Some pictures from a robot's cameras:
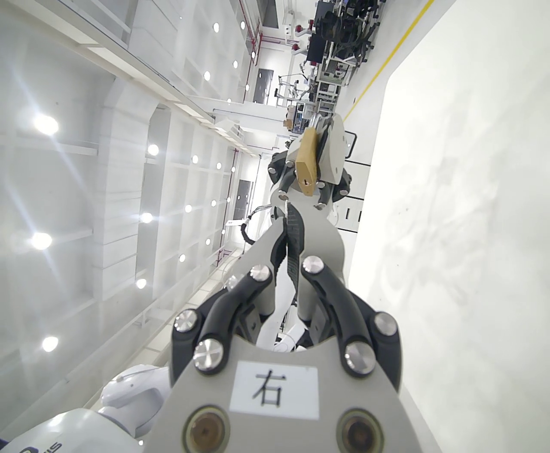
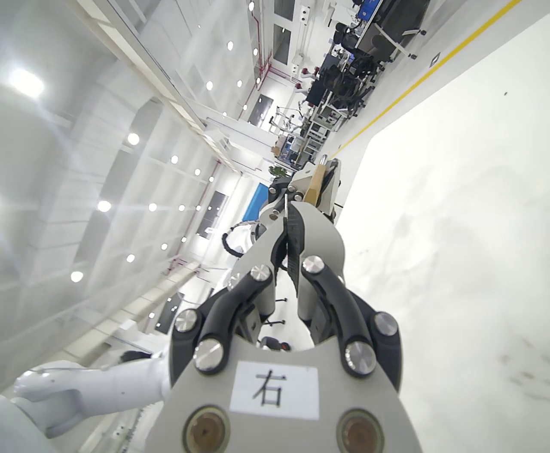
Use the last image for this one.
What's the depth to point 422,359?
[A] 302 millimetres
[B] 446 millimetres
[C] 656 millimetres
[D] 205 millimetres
[D] 205 millimetres

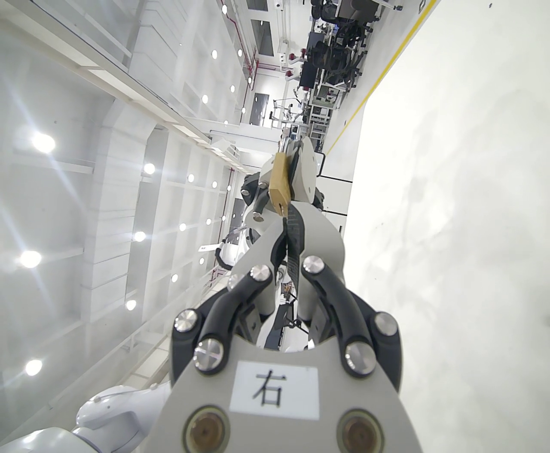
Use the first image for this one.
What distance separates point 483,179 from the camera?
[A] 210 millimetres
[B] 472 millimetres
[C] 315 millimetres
[A] 210 millimetres

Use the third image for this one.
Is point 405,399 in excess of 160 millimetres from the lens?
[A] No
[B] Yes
[B] Yes

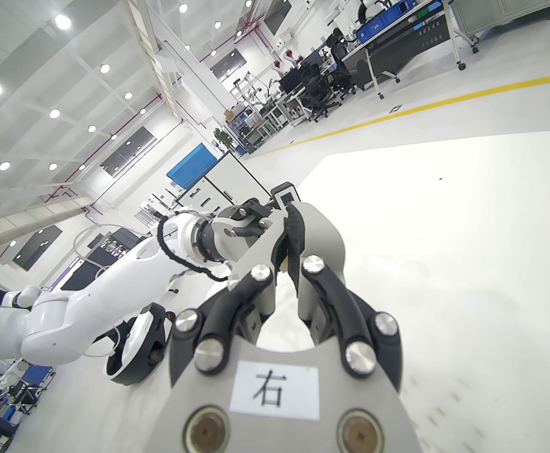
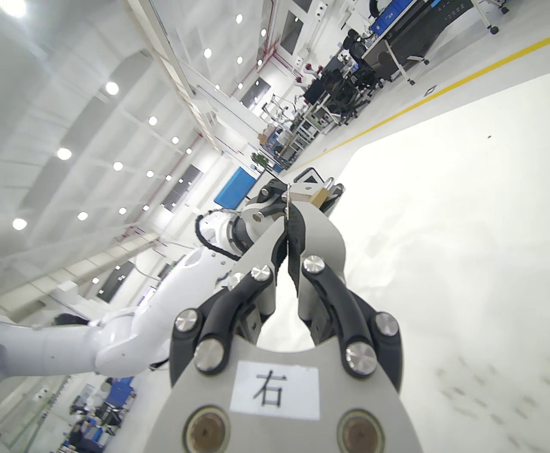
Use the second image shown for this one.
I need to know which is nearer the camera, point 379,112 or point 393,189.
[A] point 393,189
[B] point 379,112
[A] point 393,189

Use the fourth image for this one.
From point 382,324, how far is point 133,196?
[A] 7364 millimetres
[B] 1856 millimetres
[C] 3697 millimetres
[A] 7364 millimetres

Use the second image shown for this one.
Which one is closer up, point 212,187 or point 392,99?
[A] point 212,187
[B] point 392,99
[B] point 392,99

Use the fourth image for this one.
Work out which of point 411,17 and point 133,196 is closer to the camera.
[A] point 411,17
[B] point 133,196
[A] point 411,17

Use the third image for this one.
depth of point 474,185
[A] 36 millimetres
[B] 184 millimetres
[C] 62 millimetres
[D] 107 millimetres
[B] 184 millimetres

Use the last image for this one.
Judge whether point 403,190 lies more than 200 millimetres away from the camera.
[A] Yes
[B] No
[A] Yes

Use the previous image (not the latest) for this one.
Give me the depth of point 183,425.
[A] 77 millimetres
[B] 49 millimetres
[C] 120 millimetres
[B] 49 millimetres

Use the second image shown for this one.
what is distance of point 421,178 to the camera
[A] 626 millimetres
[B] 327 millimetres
[B] 327 millimetres

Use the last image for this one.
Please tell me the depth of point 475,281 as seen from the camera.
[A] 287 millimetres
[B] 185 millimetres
[B] 185 millimetres

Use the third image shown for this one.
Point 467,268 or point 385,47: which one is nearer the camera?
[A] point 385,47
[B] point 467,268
[B] point 467,268

